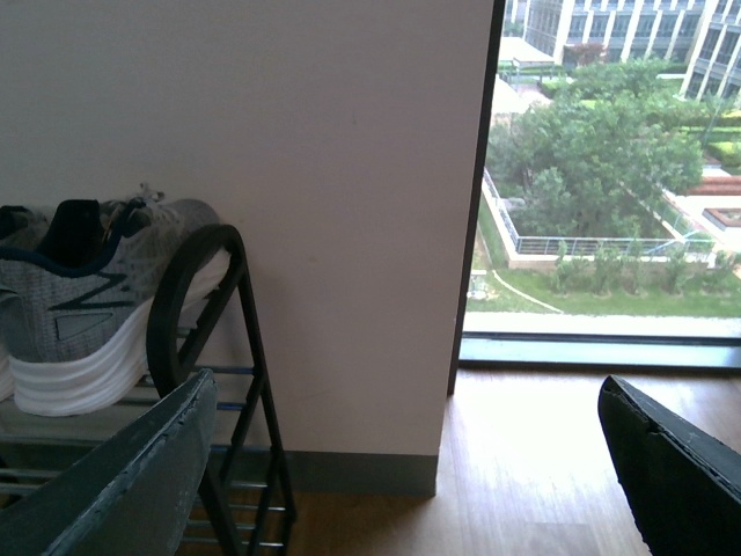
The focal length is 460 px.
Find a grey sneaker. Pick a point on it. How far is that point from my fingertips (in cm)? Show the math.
Where the fingertips would meet: pixel (407, 387), depth ≈ 10.0 cm
Grey sneaker: pixel (75, 294), depth ≈ 29.6 cm
Forward = object depth − fingertip depth = 29.6 − 10.0 = 19.6 cm
Right of the fingertips ≈ -19.9 cm
Down from the fingertips ≈ -1.5 cm
Distance = √(forward² + right² + down²) = √(19.6² + (-19.9)² + (-1.5)²) = 28.0 cm
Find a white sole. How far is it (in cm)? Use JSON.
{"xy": [78, 387], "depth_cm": 30.1}
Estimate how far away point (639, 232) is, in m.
0.93
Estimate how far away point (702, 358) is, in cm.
107.3
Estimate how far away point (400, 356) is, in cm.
62.7
